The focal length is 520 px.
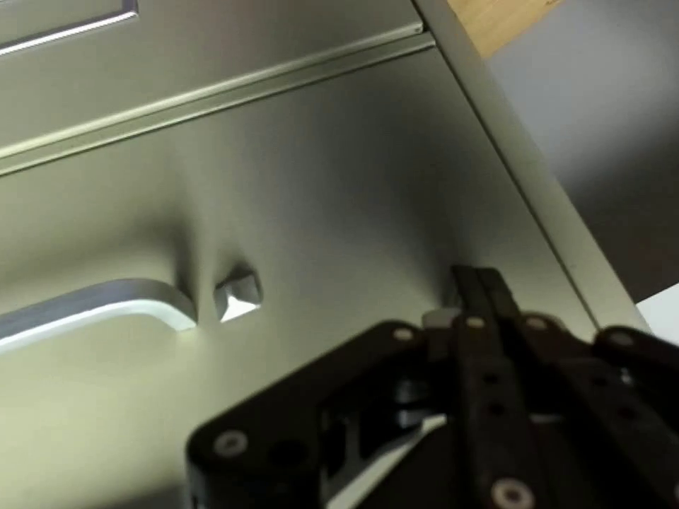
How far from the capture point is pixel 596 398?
8.9cm

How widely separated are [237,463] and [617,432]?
0.061 meters

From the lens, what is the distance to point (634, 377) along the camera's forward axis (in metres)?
0.108

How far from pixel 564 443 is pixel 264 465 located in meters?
0.051

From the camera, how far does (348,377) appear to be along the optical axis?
0.338 feet

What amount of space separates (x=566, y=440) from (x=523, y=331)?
0.035m

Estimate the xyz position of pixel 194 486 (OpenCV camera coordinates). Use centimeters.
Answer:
(-2.2, 3.6, 8.1)

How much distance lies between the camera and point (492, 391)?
0.092 metres

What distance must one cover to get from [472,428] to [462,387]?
0.013 m

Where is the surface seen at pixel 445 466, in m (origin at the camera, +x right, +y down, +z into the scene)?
(0.017, 0.034, 0.083)

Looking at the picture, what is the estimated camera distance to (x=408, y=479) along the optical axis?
0.267 feet

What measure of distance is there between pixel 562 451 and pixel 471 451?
22 mm

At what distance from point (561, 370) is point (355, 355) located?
4.2cm

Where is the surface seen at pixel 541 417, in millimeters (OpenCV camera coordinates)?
(39, 31, 97)

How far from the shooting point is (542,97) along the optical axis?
975 mm

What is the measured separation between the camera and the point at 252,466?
0.274ft

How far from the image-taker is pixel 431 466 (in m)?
0.083

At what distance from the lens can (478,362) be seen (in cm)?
10.1
